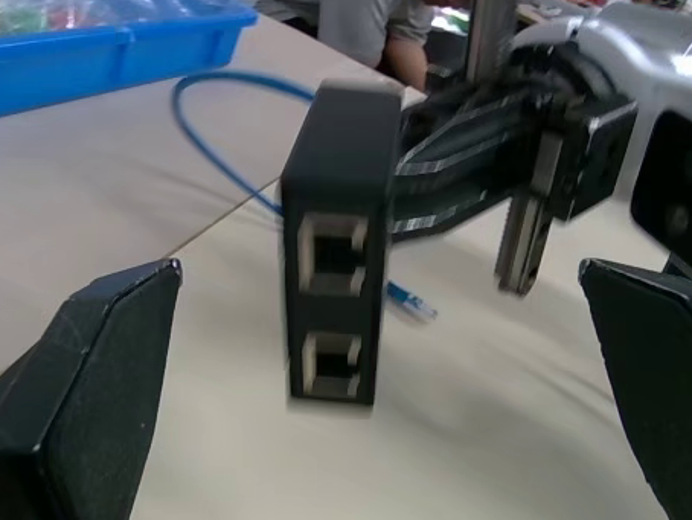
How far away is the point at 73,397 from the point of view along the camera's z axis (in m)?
0.06

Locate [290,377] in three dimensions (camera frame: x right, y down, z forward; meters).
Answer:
(-0.011, 0.024, 0.120)

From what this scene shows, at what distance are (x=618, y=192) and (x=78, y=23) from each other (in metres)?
0.42

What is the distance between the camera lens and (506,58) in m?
0.18

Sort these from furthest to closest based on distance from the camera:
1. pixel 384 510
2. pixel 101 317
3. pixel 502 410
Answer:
pixel 502 410 → pixel 384 510 → pixel 101 317

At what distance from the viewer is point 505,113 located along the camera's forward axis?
0.541 feet

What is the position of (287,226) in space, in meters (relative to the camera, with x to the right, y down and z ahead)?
(-0.010, -0.006, 0.103)

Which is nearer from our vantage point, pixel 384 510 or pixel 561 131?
pixel 561 131

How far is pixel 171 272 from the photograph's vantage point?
0.10 meters

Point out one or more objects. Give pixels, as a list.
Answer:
- table (212,134)

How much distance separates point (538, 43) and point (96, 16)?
0.39 meters

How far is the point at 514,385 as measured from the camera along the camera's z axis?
36.3 cm

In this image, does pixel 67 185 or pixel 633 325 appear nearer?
pixel 633 325

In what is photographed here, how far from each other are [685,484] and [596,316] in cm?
3.1

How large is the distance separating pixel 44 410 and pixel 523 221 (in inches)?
6.25

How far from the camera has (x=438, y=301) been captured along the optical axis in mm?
403

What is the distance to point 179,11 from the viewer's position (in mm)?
548

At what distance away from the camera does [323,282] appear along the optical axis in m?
0.11
